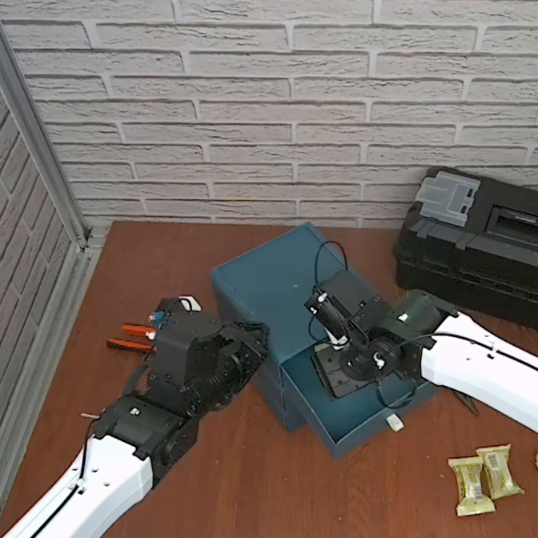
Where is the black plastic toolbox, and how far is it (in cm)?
(527, 255), 97.0 cm
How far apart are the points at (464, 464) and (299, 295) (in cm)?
36.7
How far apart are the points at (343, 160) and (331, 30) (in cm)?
26.3
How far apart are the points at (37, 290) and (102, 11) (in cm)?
52.4
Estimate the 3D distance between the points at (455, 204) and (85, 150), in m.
0.71
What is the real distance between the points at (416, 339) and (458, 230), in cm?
48.2
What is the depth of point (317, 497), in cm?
88.6
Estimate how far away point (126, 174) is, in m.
1.16
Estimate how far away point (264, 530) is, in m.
0.85
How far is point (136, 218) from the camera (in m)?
1.25
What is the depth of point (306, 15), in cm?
91.4
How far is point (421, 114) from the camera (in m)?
1.05
